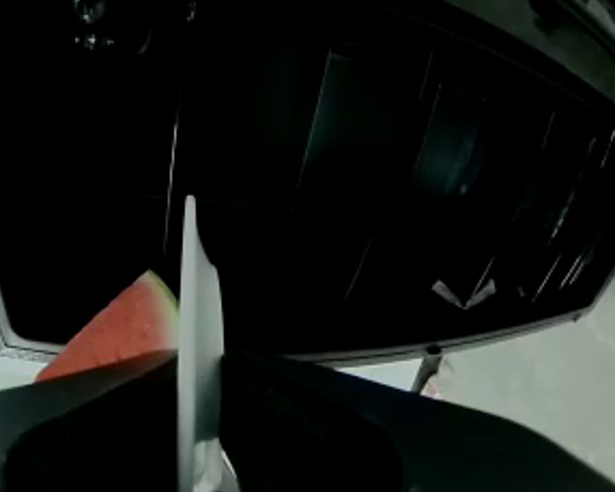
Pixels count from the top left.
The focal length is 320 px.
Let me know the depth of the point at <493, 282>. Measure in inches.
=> 21 inches.
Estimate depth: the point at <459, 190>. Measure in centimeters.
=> 73 centimeters.
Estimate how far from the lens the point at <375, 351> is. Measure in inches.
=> 16 inches.
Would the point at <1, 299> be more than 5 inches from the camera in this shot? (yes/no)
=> Yes.
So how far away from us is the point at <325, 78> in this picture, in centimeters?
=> 48 centimeters.
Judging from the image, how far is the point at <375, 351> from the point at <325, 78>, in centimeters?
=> 40 centimeters.
